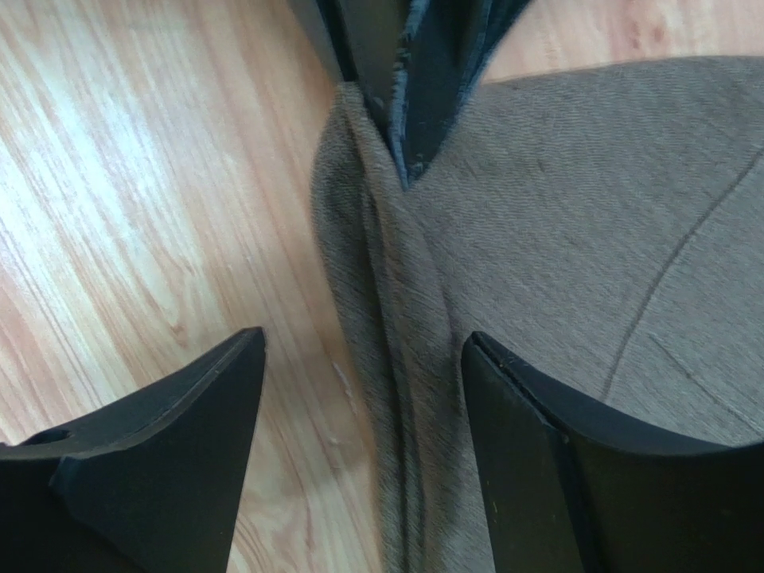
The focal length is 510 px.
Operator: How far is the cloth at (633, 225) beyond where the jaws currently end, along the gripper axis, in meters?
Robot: 0.056 meters.
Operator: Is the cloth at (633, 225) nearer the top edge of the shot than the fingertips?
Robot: Yes.
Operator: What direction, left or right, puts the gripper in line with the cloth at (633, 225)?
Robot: Right.
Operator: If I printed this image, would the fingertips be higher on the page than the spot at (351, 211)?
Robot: No.
